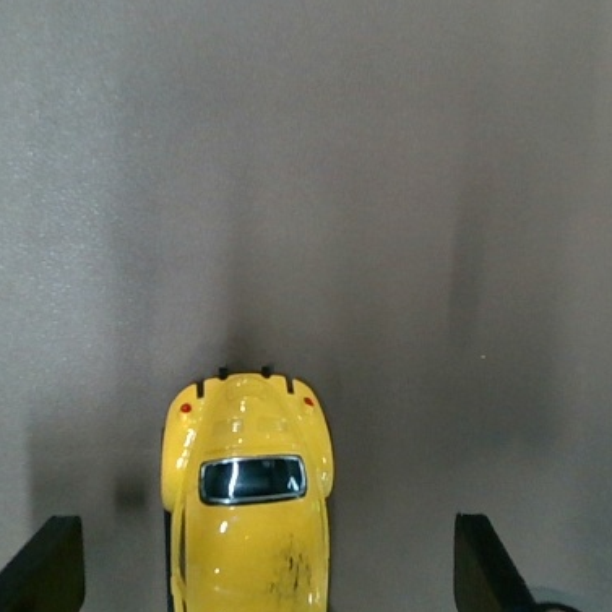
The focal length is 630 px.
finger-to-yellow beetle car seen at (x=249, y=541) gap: 1.6 centimetres
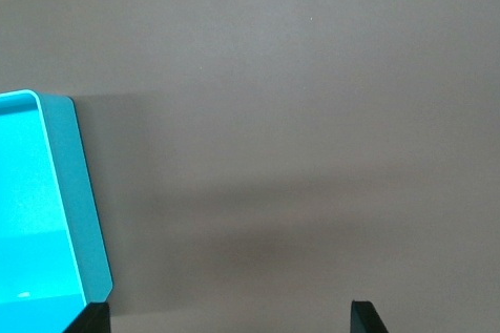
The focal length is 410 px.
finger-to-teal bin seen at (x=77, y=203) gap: 44.3 centimetres
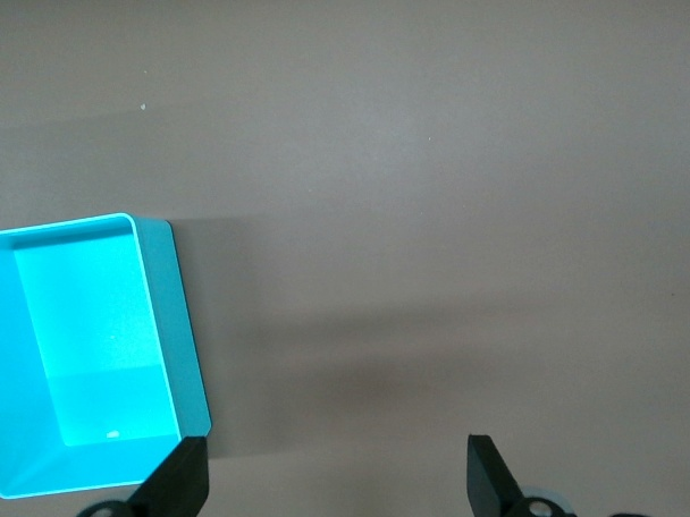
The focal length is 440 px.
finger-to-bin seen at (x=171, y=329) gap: 43.6 centimetres
